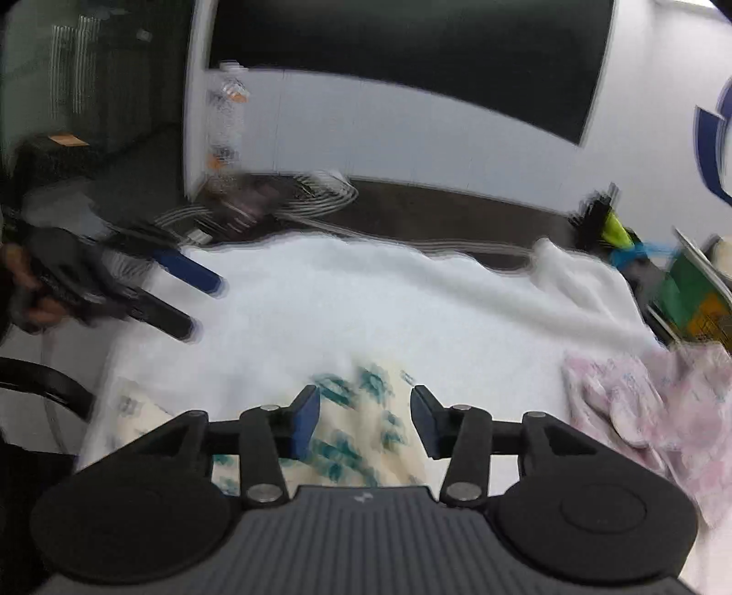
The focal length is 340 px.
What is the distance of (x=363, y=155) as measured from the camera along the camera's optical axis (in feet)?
6.00

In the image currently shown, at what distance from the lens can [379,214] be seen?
50.1 cm

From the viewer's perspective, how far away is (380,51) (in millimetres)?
1423

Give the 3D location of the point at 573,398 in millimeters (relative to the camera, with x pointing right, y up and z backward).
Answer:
(190, -80, -266)

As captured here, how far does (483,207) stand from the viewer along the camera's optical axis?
64.9 cm

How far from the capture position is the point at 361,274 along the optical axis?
0.36 m

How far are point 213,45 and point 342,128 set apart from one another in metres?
0.88

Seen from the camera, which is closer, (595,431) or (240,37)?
(595,431)

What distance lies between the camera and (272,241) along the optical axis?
359 mm

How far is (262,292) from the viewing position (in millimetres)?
307

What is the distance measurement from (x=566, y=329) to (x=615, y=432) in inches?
6.36

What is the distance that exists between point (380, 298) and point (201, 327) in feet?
0.56

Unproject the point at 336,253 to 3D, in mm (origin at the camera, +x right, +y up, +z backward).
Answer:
(-34, 64, -372)

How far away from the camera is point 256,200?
41.2cm

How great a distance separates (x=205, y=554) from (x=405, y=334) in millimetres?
270

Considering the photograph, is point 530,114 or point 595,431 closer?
point 595,431

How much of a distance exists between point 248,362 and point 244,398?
0.03 m

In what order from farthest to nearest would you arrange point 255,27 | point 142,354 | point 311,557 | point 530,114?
1. point 530,114
2. point 255,27
3. point 142,354
4. point 311,557

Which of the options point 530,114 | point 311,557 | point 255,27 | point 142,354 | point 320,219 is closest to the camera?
point 311,557

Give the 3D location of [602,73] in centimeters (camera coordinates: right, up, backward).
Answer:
(170.8, 172.5, -156.5)

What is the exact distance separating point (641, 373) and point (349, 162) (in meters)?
1.88

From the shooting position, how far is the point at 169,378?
0.698ft
